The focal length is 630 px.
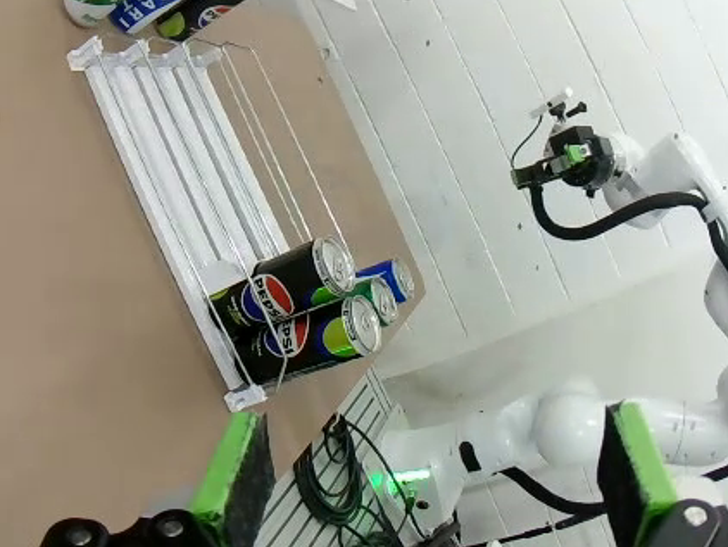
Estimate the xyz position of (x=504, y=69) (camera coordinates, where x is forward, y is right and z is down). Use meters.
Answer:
(1.953, 0.468, -0.664)

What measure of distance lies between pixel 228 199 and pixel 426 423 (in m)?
1.819

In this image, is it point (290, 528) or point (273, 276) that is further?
point (290, 528)

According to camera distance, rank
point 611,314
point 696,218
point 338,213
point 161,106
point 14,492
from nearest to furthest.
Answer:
point 14,492, point 161,106, point 338,213, point 696,218, point 611,314

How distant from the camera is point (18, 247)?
0.418 m

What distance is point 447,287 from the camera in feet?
7.183

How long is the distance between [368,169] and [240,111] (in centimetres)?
40.0

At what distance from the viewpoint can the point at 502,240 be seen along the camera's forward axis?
2.087 m

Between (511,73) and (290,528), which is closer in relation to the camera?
(290,528)

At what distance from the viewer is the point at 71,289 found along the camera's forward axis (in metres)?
0.457

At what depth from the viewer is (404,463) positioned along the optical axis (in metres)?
1.055

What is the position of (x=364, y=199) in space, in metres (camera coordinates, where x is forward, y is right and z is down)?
(1.088, 0.002, -0.129)

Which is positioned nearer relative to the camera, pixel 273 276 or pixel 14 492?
pixel 14 492

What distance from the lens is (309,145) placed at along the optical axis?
95.8 centimetres

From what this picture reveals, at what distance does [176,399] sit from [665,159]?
742 millimetres

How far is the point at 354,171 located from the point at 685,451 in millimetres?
744

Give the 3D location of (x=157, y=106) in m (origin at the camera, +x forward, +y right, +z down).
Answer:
(0.624, -0.219, -0.176)

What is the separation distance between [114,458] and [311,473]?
1.602 feet

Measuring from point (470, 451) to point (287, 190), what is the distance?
21.28 inches

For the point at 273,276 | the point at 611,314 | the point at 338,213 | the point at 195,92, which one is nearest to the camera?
the point at 273,276

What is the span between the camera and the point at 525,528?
7.289 ft

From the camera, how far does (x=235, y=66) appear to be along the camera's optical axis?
823 mm

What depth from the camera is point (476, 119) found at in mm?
2021
